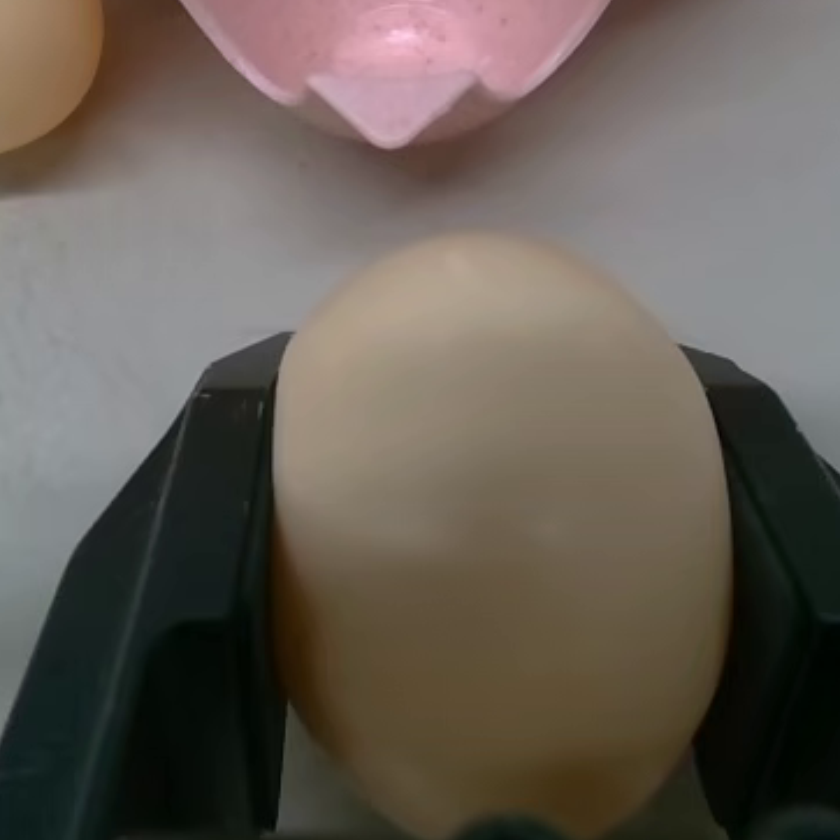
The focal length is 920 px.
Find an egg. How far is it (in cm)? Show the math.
Position in the image: (502, 541)
Edge pixels: (274, 538), (729, 538)
Size in pixels = 729 − 274 = 455 px
Real size ≈ 3.4 cm
Distance from the camera = focal length × real size / size in pixels = 920 × 3.4 / 455 = 6.9 cm
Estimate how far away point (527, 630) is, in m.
0.063
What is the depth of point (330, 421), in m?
0.069
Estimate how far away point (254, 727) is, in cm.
6.4
